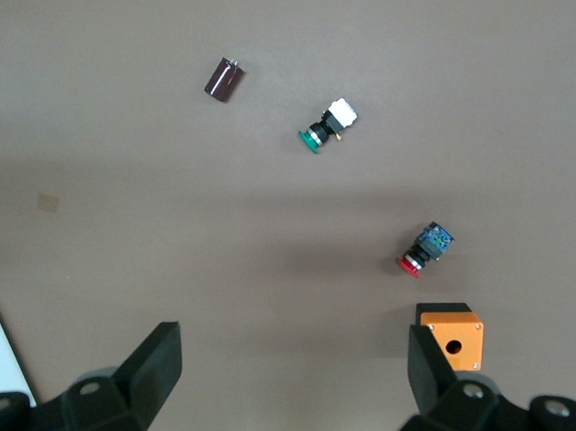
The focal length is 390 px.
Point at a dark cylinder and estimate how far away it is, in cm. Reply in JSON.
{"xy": [224, 79], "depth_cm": 50.8}
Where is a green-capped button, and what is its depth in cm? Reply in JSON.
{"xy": [327, 128], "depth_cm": 51.8}
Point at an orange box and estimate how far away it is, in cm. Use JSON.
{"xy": [452, 336], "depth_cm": 52.1}
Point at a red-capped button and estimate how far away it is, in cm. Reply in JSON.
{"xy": [423, 250], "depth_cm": 54.1}
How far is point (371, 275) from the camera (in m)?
0.573
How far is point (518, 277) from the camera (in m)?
0.571
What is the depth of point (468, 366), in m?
0.529
